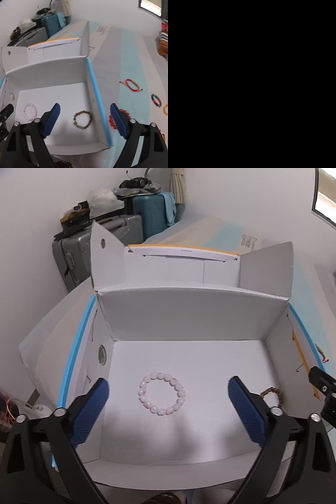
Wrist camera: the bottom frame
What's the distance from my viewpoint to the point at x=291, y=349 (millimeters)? 217 millimeters
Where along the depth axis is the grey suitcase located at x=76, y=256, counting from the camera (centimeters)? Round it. 50 centimeters
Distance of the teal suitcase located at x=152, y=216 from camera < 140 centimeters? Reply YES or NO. YES
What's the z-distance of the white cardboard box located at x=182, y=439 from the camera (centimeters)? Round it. 20 centimeters
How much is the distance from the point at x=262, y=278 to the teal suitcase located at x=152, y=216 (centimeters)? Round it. 76 centimeters
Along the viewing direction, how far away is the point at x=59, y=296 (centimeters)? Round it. 71 centimeters
